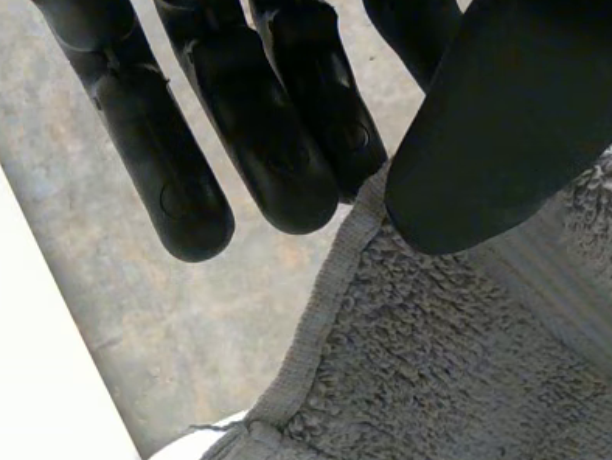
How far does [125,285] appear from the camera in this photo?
721 millimetres

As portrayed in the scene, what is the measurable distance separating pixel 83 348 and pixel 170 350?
93 millimetres

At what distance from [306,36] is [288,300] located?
0.585 meters

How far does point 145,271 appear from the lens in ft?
2.359

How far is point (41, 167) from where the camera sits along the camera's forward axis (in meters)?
0.714

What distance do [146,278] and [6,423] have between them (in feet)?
0.704

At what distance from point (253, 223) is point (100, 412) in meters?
0.267

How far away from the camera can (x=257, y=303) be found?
2.354 feet

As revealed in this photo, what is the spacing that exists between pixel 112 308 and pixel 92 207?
0.117 meters

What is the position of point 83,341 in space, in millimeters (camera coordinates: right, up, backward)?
(-252, -127, -721)

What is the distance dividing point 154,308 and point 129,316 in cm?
3.0

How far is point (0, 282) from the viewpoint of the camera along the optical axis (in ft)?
2.048

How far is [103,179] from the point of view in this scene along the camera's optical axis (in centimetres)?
71.4

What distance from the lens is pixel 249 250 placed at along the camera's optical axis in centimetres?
71.4

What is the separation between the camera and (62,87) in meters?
0.708

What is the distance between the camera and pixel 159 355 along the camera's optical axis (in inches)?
28.53

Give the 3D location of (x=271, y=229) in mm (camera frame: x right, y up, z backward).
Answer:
(-39, 1, -713)

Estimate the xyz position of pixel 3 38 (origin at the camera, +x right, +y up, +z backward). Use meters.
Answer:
(-0.329, 0.211, -0.707)
